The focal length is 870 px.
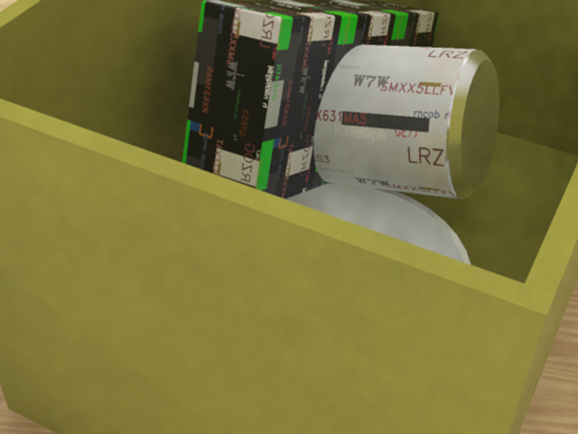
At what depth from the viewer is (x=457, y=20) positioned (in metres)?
0.493

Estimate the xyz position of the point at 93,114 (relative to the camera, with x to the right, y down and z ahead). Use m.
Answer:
(-0.079, -0.042, 0.350)

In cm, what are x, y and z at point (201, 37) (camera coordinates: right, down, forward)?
(-3.6, -7.4, 35.5)

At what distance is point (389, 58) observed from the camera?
0.382 meters

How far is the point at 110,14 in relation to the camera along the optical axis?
338 millimetres

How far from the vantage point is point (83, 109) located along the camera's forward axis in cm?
34.2

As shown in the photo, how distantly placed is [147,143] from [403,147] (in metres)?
0.116

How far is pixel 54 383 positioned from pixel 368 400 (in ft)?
0.483

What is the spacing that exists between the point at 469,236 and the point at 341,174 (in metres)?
0.096

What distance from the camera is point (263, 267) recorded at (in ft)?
0.763

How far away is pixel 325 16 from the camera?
14.42 inches

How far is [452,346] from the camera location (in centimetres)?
21.6

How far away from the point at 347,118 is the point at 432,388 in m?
0.174

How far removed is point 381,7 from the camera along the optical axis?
45.0 cm

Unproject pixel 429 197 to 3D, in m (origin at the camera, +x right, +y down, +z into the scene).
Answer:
(0.077, -0.011, 0.480)

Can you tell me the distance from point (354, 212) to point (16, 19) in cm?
19.8

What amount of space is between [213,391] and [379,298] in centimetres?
8.9

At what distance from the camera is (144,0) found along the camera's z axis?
357 millimetres
